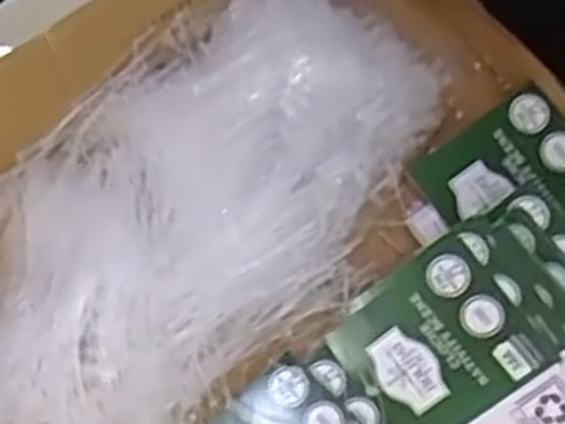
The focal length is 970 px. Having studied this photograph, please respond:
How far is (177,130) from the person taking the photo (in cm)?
40.4

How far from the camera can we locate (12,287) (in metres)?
0.402

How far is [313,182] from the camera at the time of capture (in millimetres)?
401

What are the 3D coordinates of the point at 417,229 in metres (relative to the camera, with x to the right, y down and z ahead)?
(0.057, 0.007, 0.412)

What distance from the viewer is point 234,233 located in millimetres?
387

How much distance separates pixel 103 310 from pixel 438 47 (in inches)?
7.39

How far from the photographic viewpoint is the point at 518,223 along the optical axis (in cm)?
39.2

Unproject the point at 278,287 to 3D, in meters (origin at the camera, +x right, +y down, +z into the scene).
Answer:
(-0.002, 0.031, 0.395)

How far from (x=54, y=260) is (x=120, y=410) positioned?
0.221ft

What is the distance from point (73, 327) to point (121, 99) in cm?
9.8

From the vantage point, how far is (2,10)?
0.447 m

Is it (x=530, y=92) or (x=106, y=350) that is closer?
(x=106, y=350)

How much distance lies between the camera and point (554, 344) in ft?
1.263

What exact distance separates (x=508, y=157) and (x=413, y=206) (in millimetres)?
45

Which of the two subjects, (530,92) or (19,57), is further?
(530,92)

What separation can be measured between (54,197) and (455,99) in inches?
7.09

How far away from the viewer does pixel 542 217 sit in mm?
394

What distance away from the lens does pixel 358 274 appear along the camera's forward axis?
41.1cm

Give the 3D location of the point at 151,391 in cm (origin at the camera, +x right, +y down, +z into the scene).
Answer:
(-5.1, 7.0, 38.0)

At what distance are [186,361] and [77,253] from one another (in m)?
0.063
